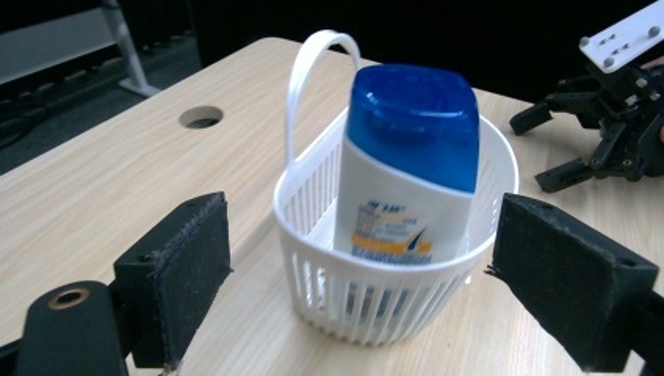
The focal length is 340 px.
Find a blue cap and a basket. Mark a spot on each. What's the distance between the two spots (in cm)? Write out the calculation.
Blue cap: pixel (414, 115), depth ≈ 10.6 cm
Basket: pixel (371, 301), depth ≈ 16.7 cm
Difference across the image ≈ 7.9 cm
Depth difference = 16.7 - 10.6 = 6.1 cm
Distance = √(difference across the image² + depth difference²) = √(7.9² + 6.1²) = 10.0 cm
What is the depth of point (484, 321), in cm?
23.2
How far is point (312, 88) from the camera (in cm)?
44.6
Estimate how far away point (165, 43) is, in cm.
199.1
